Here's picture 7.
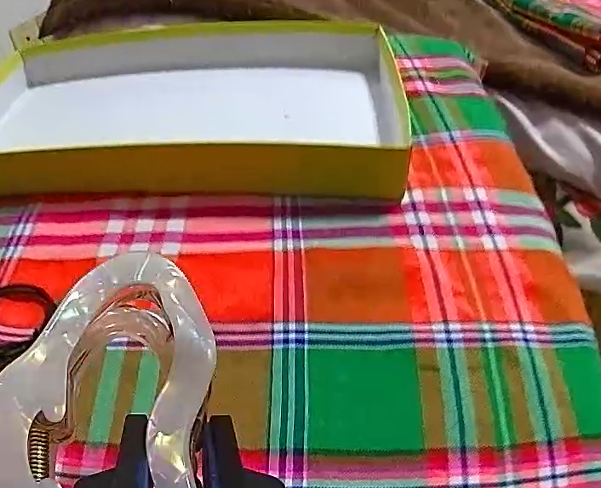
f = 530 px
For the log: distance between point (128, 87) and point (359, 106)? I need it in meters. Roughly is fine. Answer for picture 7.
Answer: 0.16 m.
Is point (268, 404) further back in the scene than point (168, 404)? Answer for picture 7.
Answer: Yes.
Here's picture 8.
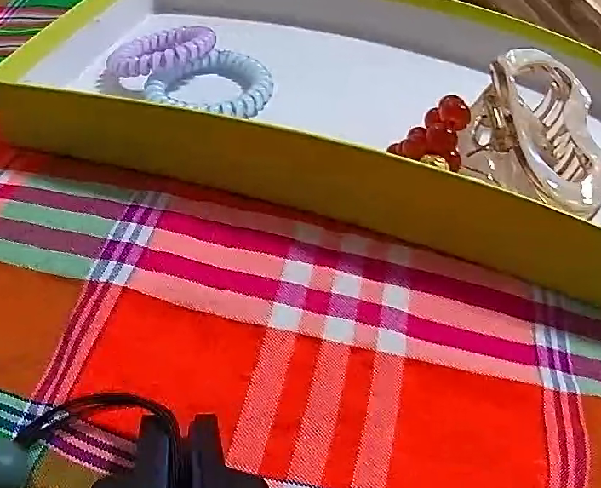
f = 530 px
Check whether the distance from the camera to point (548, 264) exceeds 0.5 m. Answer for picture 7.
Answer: No.
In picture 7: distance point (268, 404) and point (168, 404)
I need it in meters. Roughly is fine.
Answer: 0.09 m.
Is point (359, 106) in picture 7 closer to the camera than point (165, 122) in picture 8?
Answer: No.
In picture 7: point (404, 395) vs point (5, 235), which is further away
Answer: Point (5, 235).
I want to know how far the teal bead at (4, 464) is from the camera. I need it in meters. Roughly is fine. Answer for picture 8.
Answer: 0.10 m.
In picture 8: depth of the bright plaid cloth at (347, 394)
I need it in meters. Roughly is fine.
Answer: 0.13 m.
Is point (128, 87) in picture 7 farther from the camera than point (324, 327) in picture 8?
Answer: Yes.
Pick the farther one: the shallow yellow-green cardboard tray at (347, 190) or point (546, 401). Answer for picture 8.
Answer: The shallow yellow-green cardboard tray at (347, 190).
